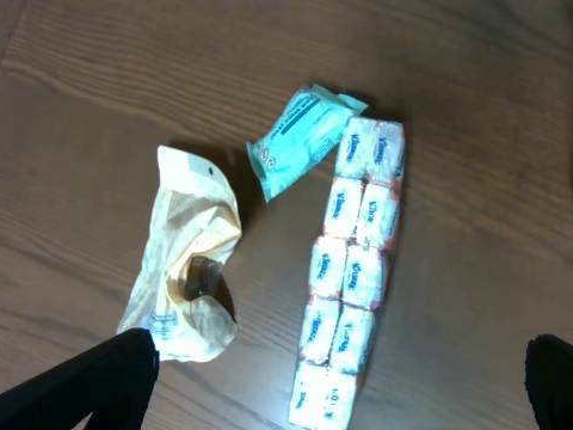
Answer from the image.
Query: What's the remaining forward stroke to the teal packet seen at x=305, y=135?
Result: 29.6 centimetres
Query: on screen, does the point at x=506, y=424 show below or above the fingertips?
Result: below
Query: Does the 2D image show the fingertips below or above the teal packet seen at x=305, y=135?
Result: below
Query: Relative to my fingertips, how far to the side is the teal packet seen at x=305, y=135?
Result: 3.4 centimetres left
